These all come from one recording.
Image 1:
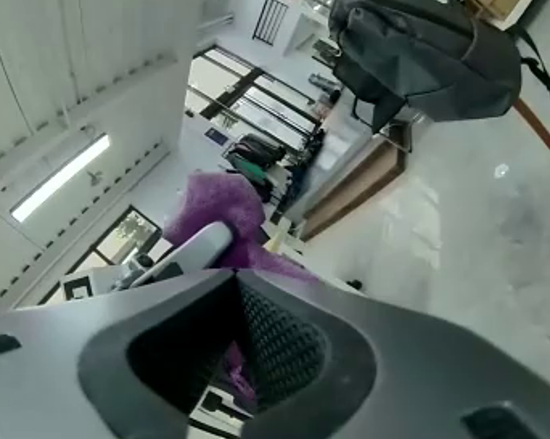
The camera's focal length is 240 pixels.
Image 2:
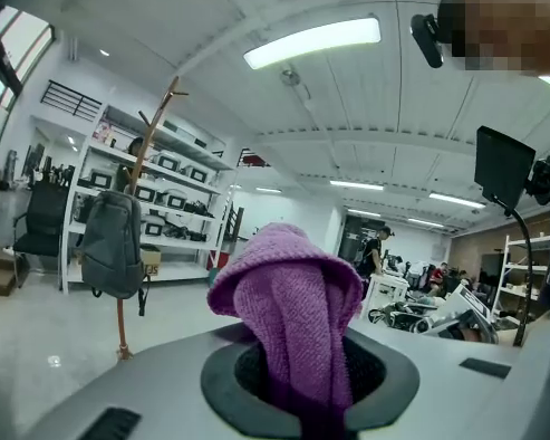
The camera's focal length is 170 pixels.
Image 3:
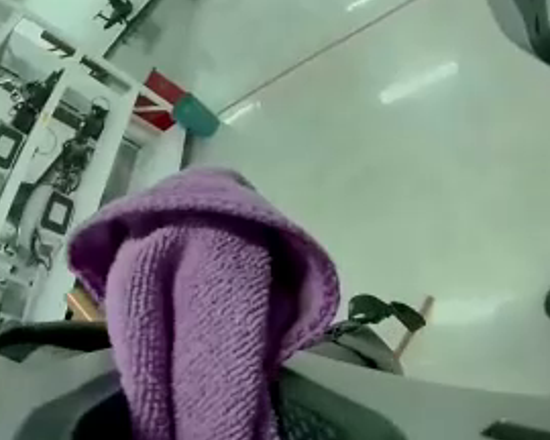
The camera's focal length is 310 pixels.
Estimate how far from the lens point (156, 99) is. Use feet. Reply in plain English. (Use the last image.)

That's 6.0 feet.

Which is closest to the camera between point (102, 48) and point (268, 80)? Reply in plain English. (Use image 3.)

Point (268, 80), it seems.

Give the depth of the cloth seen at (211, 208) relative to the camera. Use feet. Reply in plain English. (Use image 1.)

Roughly 0.7 feet from the viewpoint.

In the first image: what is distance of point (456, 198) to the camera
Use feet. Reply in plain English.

Roughly 4.3 feet from the viewpoint.

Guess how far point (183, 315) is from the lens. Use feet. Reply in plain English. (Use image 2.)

It's about 5.1 feet away.

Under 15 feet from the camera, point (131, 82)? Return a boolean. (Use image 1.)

true

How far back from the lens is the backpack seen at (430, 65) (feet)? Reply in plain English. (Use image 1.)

Roughly 1.2 feet from the viewpoint.

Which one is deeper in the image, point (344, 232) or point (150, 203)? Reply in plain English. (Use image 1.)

Point (150, 203), it's more distant.

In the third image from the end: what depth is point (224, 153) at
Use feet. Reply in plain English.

14.4 feet or so.

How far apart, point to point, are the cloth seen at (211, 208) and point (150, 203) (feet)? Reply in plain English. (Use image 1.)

Somewhere around 13.2 feet.

